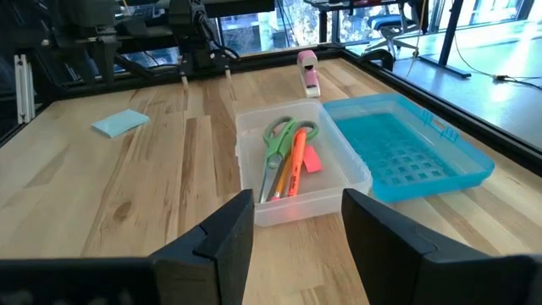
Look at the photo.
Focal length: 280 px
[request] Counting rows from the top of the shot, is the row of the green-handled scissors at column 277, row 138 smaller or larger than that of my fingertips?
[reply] Smaller.
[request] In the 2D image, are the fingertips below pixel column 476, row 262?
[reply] No.
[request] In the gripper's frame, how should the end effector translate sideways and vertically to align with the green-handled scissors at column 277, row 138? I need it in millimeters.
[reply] Left 9 mm / down 59 mm.
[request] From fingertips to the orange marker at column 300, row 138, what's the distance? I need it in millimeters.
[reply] Approx. 262 mm.
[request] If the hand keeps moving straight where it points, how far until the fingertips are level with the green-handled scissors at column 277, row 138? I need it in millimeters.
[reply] Approx. 272 mm.
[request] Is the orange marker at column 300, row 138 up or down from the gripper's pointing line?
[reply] Down.
